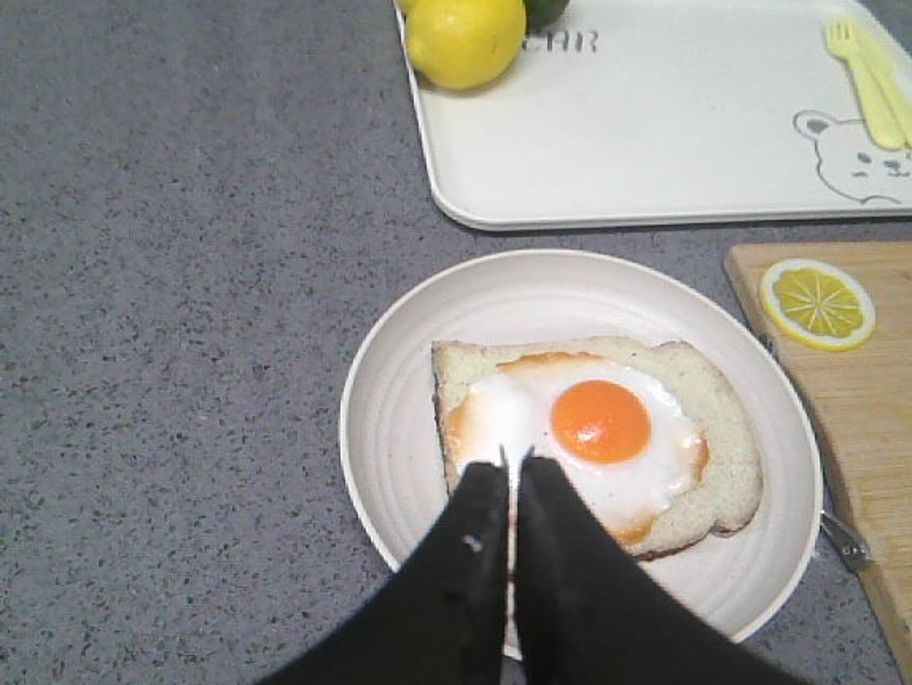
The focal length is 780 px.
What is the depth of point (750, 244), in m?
0.428
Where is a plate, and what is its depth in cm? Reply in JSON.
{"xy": [514, 297], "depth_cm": 38.5}
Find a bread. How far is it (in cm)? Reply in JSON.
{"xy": [720, 504], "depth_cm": 31.9}
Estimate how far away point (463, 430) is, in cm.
31.4
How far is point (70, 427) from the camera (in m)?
0.320
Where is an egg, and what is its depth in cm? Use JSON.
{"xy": [584, 411], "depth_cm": 32.5}
